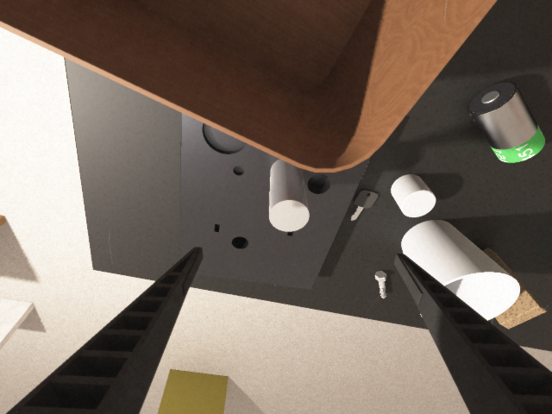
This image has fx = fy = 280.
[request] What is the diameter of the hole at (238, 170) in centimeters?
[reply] 1.0 cm
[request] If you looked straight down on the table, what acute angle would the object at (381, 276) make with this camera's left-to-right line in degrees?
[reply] 72 degrees
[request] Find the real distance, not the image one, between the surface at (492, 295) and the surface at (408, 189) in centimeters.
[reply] 14.0 cm
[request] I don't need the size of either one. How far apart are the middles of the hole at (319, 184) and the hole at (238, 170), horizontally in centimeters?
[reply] 7.4 cm
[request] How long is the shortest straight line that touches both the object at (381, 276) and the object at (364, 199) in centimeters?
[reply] 9.8 cm
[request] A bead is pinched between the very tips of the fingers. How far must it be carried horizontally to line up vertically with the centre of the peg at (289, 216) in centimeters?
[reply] 0.9 cm
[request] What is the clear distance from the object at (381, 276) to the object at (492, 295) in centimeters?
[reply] 3.4 cm
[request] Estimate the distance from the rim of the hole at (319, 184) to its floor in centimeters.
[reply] 1.4 cm
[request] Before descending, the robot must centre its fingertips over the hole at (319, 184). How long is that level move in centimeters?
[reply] 3.5 cm
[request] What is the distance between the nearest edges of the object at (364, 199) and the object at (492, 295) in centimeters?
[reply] 6.2 cm
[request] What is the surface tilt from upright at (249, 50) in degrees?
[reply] 90 degrees
